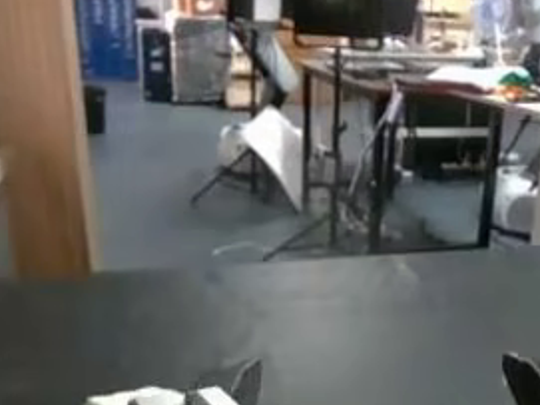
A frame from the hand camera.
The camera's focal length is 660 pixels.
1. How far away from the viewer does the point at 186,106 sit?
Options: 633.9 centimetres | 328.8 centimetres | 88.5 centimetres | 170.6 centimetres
633.9 centimetres
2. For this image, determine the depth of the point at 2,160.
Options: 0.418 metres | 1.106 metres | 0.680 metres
1.106 metres
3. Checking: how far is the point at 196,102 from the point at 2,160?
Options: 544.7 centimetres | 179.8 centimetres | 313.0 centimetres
544.7 centimetres
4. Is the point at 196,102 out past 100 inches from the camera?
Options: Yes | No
Yes
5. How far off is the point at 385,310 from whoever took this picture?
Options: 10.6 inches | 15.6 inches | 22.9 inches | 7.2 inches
22.9 inches
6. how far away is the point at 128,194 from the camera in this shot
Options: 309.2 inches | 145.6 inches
145.6 inches
